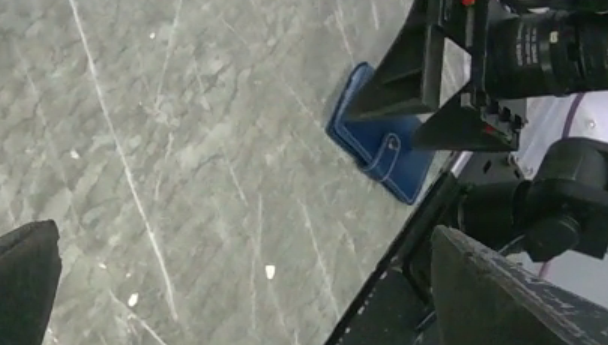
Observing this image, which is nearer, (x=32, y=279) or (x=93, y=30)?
(x=32, y=279)

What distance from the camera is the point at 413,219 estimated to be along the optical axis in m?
0.576

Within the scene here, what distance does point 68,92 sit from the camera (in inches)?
15.04

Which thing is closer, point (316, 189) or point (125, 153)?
point (125, 153)

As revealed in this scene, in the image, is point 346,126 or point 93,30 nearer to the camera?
point 93,30

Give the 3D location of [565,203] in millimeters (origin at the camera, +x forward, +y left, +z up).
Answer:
(499, -196, -23)

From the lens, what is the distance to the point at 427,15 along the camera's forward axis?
1.442 ft

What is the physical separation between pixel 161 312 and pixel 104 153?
105mm

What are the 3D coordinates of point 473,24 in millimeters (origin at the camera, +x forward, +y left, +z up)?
(445, -115, 101)

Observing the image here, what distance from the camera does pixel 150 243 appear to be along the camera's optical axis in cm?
40.4

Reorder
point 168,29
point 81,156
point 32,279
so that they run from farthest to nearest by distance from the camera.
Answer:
point 168,29
point 81,156
point 32,279

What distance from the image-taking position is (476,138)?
492mm

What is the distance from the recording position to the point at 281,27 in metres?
0.502

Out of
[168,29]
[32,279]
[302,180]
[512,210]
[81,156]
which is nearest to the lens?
[32,279]

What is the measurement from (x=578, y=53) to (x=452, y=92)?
0.087m

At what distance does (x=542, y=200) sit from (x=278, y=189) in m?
0.205

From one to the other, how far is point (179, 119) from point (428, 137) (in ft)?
0.684

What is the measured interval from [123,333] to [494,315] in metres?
0.318

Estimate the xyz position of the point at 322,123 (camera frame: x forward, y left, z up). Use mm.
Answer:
(516, -14, 39)

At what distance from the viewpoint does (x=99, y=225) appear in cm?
38.4

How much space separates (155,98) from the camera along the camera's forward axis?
1.379ft

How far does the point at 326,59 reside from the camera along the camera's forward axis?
0.530 m

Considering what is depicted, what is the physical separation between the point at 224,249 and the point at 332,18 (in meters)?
0.221
